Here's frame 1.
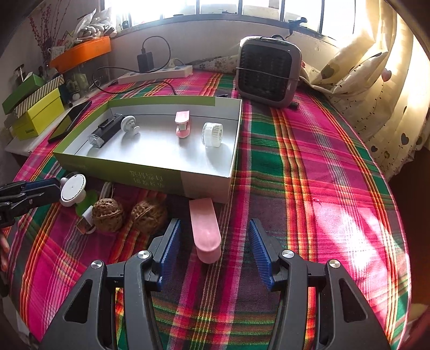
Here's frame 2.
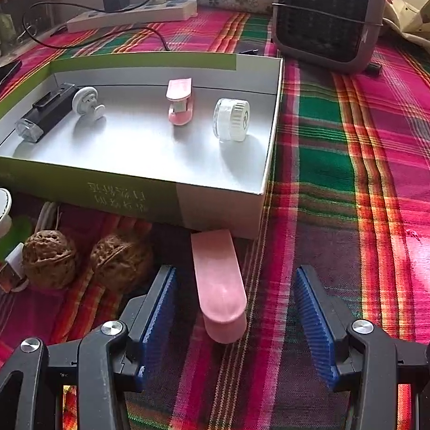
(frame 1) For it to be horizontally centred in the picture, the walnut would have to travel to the right.
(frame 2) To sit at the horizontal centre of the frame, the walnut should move right.
